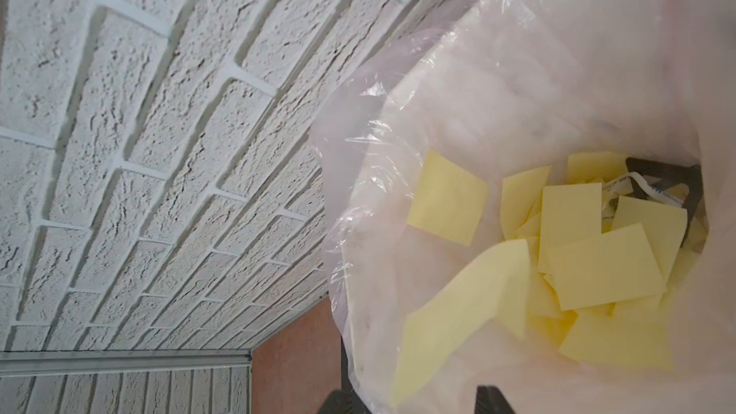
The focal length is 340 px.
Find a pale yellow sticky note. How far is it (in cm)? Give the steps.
Location: (524, 185)
Opposite edges: (502, 231), (529, 170)
Size in pixels = sqrt((529 - 502)^2 + (231 - 170)^2) = 67 px
True size ≈ 6.0 cm
Depth = focal length * true size / size in pixels = 340 * 6.0 / 67 = 30.4 cm
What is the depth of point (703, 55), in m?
0.15
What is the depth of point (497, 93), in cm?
23.7
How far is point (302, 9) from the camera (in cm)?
28.9
